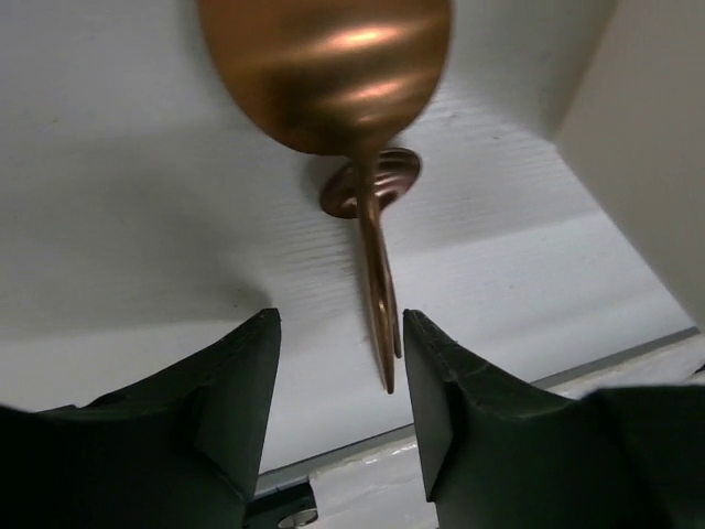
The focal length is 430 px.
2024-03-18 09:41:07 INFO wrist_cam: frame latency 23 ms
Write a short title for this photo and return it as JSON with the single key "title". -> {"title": "Two Copper-Coloured Spoons Below a Gripper"}
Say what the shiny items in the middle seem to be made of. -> Polished metal
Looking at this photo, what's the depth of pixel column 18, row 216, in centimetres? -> 9.7 cm.
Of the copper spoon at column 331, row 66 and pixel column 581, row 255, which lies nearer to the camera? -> The copper spoon at column 331, row 66.
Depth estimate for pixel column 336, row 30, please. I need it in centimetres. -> 8.4 cm.
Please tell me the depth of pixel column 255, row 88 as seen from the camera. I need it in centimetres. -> 8.6 cm.
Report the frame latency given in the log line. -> The frame latency is 23 ms.
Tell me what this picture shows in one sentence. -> A large copper-coloured spoon and a smaller one lie on a white surface, with two dark gripper fingers in the foreground.
